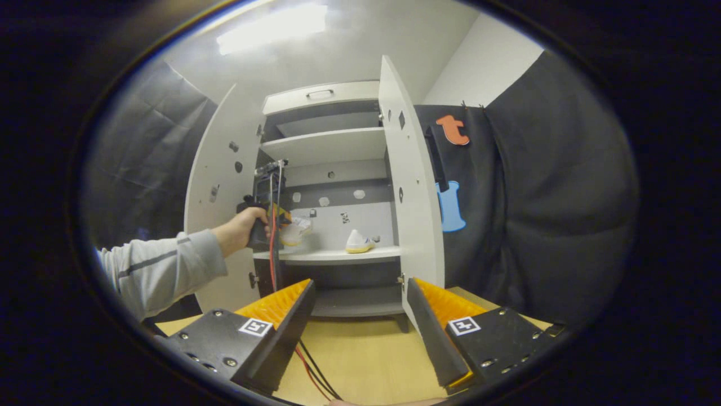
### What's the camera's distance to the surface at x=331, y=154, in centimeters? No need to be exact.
76

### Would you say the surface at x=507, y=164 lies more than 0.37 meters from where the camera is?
yes

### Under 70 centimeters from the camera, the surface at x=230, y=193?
yes

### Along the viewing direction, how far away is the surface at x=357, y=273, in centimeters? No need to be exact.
71

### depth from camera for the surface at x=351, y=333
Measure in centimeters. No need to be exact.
45

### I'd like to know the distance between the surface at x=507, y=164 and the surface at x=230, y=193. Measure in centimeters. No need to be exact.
146

